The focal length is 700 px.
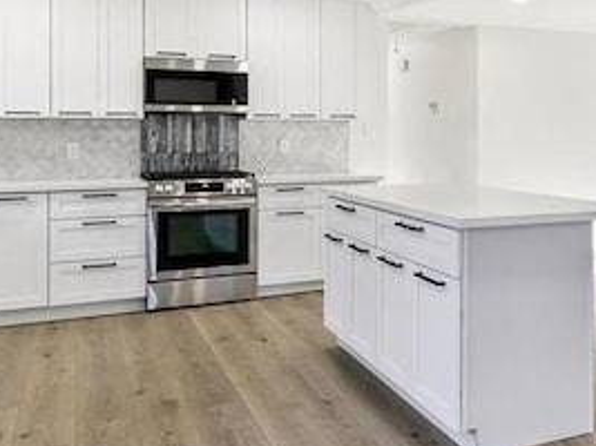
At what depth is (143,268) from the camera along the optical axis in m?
5.19

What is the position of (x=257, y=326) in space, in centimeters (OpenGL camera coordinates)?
(-23, -65, -473)

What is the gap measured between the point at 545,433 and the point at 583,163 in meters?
5.14

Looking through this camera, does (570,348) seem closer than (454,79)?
Yes

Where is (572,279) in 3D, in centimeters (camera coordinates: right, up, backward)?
(113, -23, -282)

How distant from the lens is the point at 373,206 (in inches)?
131

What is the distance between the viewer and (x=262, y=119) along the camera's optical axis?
5736mm

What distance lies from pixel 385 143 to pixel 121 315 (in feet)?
8.47

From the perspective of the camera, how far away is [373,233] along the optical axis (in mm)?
3408

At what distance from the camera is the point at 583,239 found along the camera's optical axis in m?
2.79

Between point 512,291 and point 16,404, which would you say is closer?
point 512,291

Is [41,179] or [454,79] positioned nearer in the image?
[41,179]

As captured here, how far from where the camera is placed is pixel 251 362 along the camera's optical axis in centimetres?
402

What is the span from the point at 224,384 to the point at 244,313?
4.56 ft

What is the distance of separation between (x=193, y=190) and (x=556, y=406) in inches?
121

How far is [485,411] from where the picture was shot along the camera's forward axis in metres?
2.74

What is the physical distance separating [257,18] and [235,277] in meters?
2.02

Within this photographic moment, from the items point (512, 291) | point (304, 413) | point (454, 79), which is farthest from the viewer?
point (454, 79)

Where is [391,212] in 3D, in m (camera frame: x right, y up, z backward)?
(0.43, 0.05, -3.17)

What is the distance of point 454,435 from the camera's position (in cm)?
288

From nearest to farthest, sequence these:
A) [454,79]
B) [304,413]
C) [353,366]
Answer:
[304,413] < [353,366] < [454,79]

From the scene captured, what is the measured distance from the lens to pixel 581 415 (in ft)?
9.51

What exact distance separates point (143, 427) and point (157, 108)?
2.67 metres
